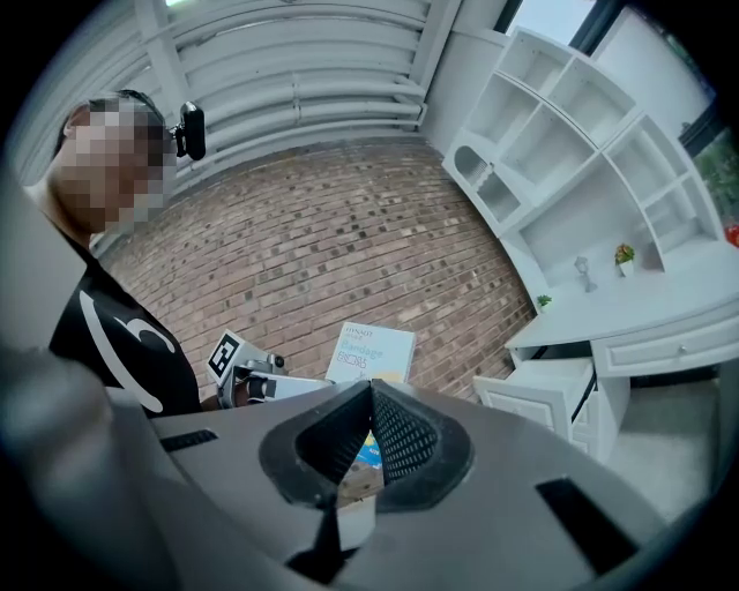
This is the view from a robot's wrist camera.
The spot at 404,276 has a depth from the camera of 84.5 centimeters.
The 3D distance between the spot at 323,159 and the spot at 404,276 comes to 101.0 centimeters.
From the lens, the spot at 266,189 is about 88.7 centimeters away.
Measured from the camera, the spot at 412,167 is 113.4 centimeters away.
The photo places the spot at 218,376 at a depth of 16.4 centimeters.
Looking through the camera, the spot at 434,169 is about 117.9 centimeters away.
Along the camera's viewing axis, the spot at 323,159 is 103.2 centimeters out.
